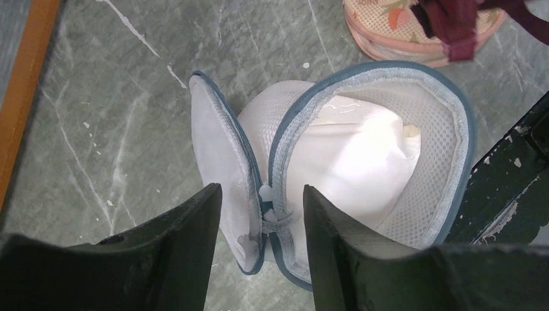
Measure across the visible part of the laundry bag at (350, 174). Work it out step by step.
True span ≈ 19.8 cm
Edges: (204, 183), (470, 168)
Apparent span = √((470 - 204)² + (183 - 168)²) = 266 px
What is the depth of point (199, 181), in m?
0.294
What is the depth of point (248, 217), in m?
0.150
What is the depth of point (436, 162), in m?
0.225
